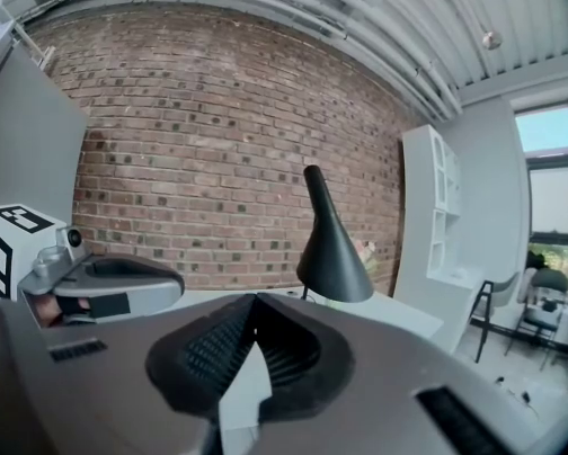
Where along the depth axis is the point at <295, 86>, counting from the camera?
About 823 mm
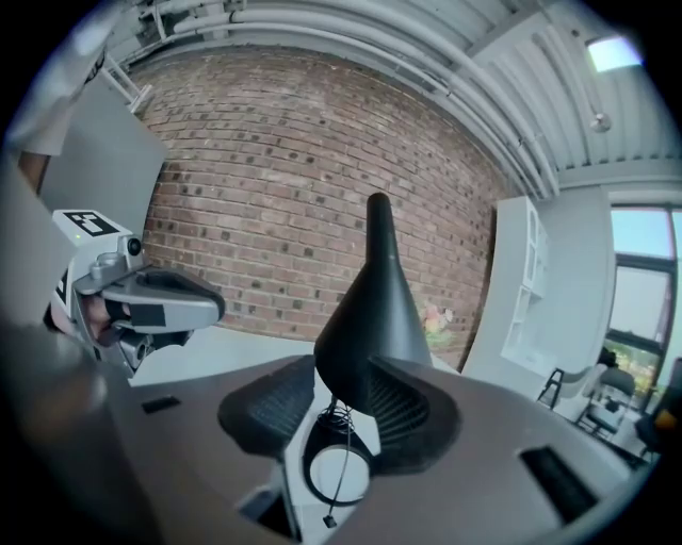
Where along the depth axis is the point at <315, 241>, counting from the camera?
About 681 mm
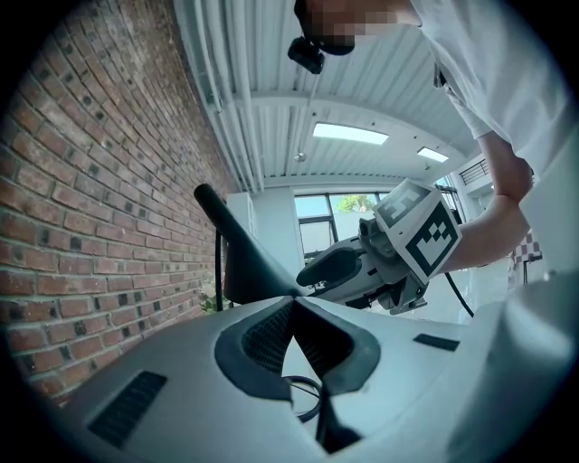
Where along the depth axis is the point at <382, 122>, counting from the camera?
About 1670 mm
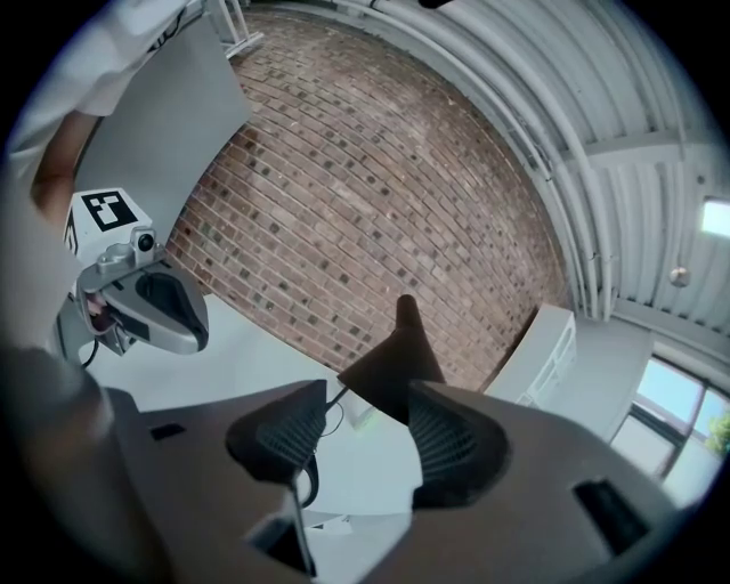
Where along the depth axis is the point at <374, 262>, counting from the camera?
About 748 mm
